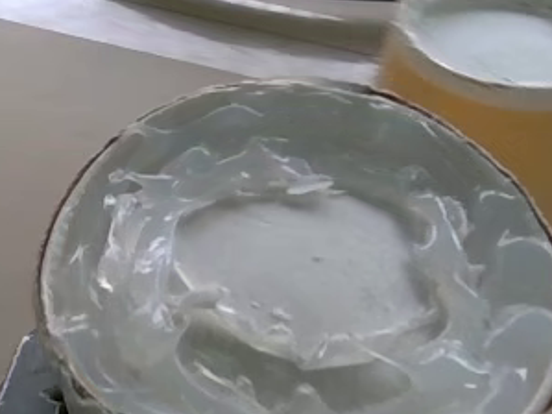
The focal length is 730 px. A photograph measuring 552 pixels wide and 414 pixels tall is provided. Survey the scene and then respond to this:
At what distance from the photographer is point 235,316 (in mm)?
66

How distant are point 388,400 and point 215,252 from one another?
2.2 centimetres

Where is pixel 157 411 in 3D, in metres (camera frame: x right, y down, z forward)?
(-0.010, 0.017, 0.059)

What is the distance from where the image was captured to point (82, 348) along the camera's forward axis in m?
0.06

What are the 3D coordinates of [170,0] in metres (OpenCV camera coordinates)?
(-0.051, -0.099, 0.349)

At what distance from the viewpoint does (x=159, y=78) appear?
0.994ft

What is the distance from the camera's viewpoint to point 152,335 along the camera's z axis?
64mm

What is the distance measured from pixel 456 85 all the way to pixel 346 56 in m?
0.15

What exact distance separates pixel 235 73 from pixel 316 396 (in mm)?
256

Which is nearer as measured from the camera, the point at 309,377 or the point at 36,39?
the point at 309,377

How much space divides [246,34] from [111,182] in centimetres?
26.7

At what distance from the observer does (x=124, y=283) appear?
0.07 metres

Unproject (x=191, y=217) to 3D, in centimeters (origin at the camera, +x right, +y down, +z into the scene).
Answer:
(-0.9, 0.1, 7.3)

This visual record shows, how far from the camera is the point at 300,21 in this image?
0.34 metres

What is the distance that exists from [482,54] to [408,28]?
0.02 metres

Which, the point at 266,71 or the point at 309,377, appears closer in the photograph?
the point at 309,377

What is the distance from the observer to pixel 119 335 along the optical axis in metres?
0.06

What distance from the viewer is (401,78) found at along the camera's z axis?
0.18m

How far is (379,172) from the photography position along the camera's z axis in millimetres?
79

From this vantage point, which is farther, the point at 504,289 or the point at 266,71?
the point at 266,71

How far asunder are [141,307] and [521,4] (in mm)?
158
